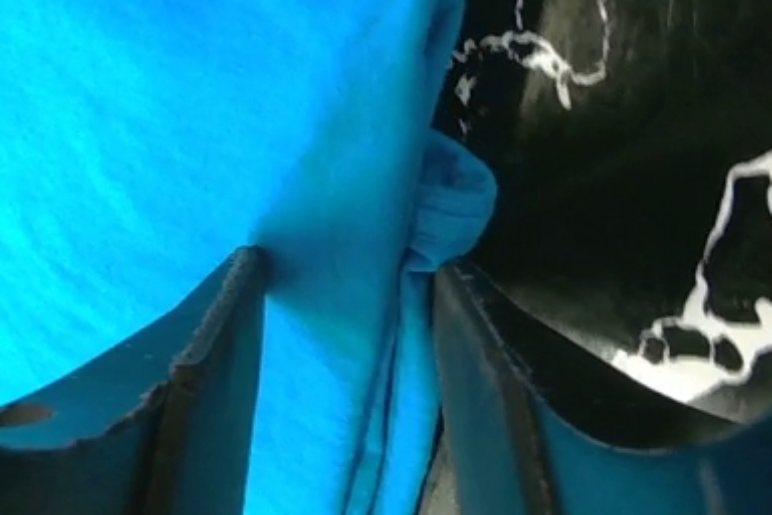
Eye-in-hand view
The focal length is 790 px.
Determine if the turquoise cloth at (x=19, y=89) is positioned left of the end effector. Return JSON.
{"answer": true}
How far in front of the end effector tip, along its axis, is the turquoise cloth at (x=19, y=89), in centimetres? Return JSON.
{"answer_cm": 3.4}
